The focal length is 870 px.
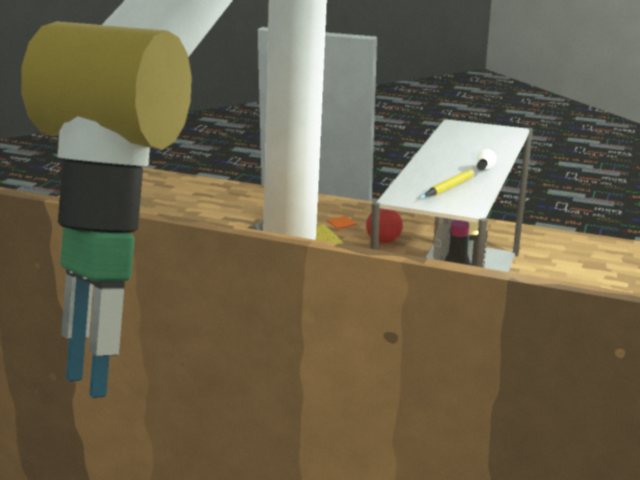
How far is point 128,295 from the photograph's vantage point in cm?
115.8

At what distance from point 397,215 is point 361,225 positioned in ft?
0.44

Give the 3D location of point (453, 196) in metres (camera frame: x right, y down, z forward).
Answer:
(0.217, -0.071, 1.414)

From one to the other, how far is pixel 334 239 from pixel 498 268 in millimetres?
345

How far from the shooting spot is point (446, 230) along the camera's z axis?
175.9 centimetres

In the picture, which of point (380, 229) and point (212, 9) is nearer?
point (212, 9)

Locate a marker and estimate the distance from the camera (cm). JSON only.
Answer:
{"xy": [449, 183], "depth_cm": 143.1}

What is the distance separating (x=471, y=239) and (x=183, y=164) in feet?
9.04

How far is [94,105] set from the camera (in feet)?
2.46

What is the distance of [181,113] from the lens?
818mm

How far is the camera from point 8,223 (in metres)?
1.18

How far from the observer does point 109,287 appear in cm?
77.7

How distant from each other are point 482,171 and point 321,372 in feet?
1.91

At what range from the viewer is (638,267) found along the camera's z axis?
1805mm

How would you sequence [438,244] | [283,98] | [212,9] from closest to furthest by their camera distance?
[212,9] < [283,98] < [438,244]

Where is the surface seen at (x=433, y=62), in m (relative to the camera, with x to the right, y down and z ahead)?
(0.746, -1.167, 5.726)

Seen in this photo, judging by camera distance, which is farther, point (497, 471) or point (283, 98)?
point (283, 98)

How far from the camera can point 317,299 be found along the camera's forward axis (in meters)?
1.05
